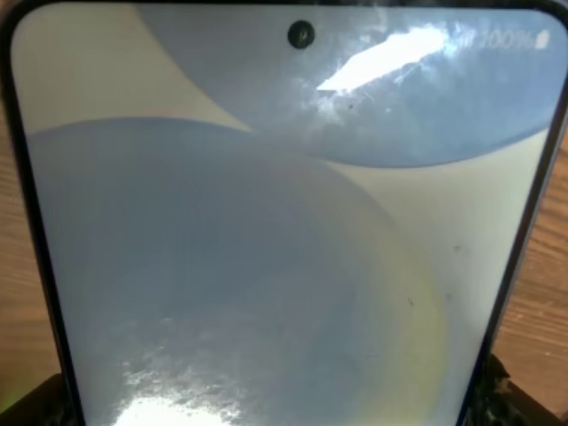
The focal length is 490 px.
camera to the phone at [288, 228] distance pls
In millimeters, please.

The phone at [288, 228] lies at roughly 72 mm from the camera.

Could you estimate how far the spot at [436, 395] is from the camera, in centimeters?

The spot at [436, 395] lies at roughly 8.9 cm from the camera.

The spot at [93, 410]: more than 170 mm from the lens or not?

no

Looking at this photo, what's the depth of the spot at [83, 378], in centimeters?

The spot at [83, 378] appears at a camera distance of 8.2 cm.

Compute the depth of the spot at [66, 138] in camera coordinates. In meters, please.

From where the picture was taken, the spot at [66, 138] is about 0.064 m away.

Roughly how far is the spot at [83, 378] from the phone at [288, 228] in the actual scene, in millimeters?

Taking depth into account, the spot at [83, 378] and the phone at [288, 228] are 45 mm apart.

